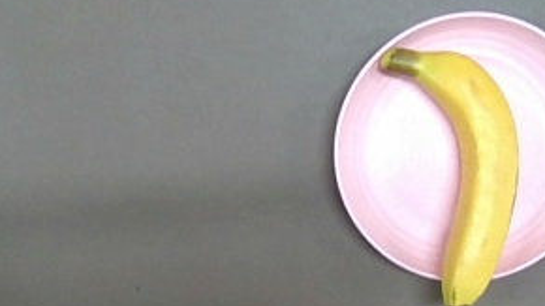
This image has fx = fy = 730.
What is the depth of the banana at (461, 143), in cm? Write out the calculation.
Physical span ≈ 16.1 cm
Opposite edges: (437, 52), (495, 272)
Span in pixels = √((495 - 437)² + (272 - 52)²) = 228 px
Depth = focal length · physical span / span in pixels = 730 · 16.1 / 228 = 51.5 cm
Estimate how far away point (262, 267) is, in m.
0.58
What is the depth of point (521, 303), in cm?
57.9
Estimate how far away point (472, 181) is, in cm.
52.0
